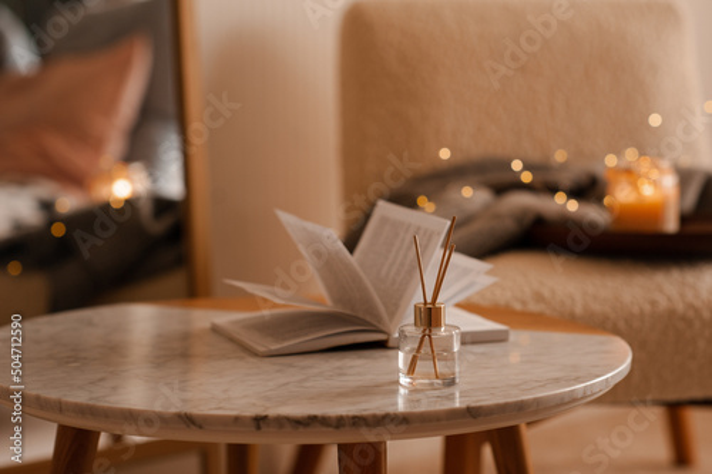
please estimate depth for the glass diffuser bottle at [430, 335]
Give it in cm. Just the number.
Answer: 105.0
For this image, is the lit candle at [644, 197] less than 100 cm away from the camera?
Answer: no
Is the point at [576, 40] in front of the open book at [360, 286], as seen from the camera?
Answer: no
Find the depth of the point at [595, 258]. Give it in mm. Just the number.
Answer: 1622
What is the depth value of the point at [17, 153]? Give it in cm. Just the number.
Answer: 168.9
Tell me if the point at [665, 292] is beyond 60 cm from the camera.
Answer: yes
